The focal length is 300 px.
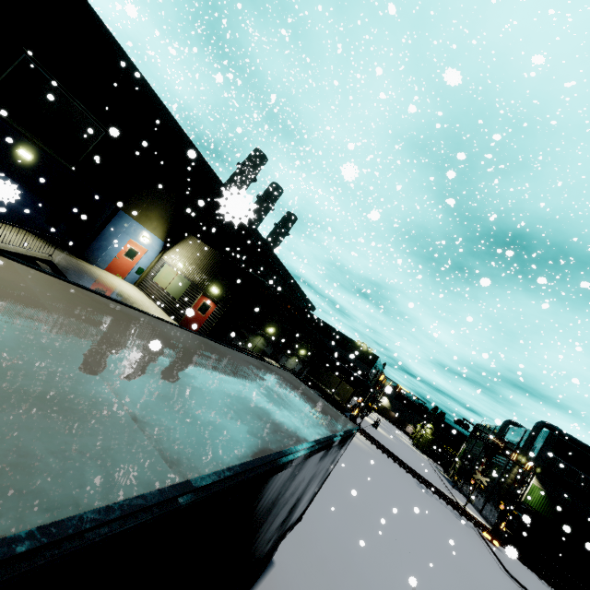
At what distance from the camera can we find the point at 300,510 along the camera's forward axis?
663 cm

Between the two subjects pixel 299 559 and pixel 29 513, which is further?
pixel 299 559

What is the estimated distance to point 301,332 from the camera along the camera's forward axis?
2545cm

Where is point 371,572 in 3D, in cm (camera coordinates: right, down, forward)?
(266, 970, 1033)

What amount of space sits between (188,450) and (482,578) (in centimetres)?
2604

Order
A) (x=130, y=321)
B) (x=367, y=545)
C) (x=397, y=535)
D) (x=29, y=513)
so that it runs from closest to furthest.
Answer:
(x=29, y=513), (x=130, y=321), (x=367, y=545), (x=397, y=535)

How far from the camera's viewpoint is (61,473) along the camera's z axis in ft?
3.54

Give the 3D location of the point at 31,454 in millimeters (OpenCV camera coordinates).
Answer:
(-953, 579, 1068)

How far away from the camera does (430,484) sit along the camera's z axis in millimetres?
39562

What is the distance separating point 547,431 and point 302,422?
52076 millimetres

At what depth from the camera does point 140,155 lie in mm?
16594

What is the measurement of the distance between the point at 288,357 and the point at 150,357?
78.6ft

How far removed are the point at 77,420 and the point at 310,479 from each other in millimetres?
4771

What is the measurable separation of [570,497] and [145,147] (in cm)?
5793

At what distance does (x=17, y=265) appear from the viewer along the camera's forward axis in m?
2.60

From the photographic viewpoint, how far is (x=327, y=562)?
916 centimetres

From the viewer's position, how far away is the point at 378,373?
206ft

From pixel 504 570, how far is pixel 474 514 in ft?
65.3

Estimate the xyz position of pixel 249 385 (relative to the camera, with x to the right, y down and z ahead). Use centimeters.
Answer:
(-65, 130, 422)

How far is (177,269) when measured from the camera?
19406 millimetres

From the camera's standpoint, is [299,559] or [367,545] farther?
[367,545]

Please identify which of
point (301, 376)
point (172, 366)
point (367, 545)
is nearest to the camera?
point (172, 366)
